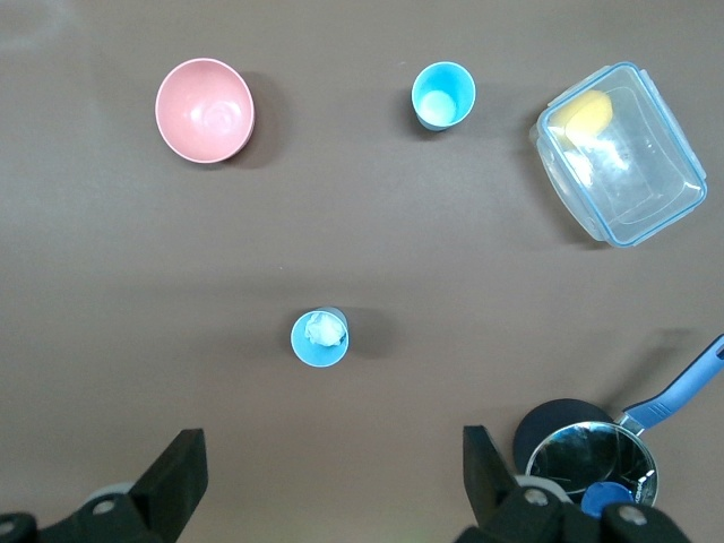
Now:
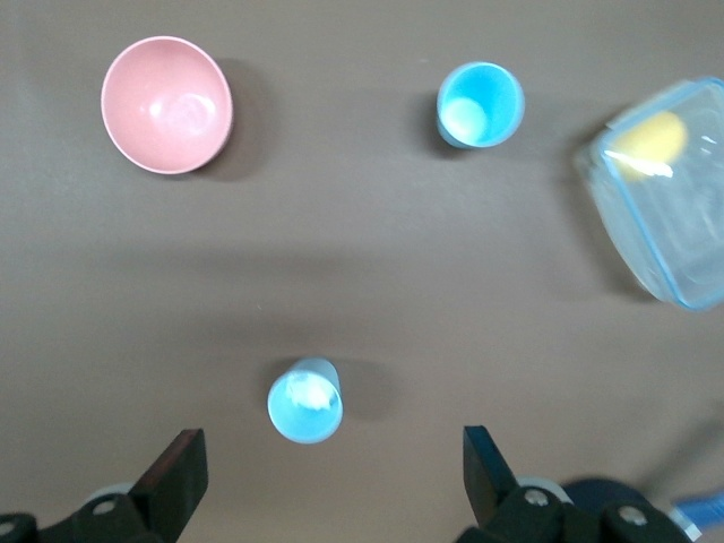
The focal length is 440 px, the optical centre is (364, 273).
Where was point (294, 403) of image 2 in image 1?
[311, 341]
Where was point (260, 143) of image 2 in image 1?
[277, 136]
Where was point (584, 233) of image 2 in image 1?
[541, 194]
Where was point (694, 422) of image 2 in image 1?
[644, 348]
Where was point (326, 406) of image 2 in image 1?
[336, 343]
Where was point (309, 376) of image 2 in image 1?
[323, 319]
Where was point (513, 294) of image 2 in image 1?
[485, 247]
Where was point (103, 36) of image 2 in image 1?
[153, 61]
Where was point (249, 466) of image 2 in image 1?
[278, 400]
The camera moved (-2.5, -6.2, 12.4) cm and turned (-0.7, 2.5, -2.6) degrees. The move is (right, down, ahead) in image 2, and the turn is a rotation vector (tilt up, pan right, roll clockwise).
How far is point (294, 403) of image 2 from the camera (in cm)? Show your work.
Same point in image 1: (311, 341)
Lens distortion: small
Without the rotation = (311, 341) rotated by (0.7, -2.5, 2.6) degrees = (289, 333)
Disparity in y = 333 - 403 = -70 px
Pixels from centre = 333 - 273 = 60 px
Depth = (focal length * move down - pixels from centre * move ahead) / disparity = (440 * (-6.2) - 60 * 12.4) / (-70) = (-2728 - 744) / (-70) = -3472 / (-70) = 49.6 cm
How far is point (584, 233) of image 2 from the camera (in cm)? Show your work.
Same point in image 1: (541, 194)
Lens distortion: small
Without the rotation = (541, 194) rotated by (0.7, -2.5, 2.6) degrees = (523, 197)
Disparity in x = 523 - 584 = -61 px
Pixels from centre = 523 - 364 = 159 px
Depth = (focal length * move right - pixels from centre * move ahead) / disparity = (440 * (-2.5) - 159 * 12.4) / (-61) = (-1100 - 1971.6) / (-61) = -3071.6 / (-61) = 50.4 cm
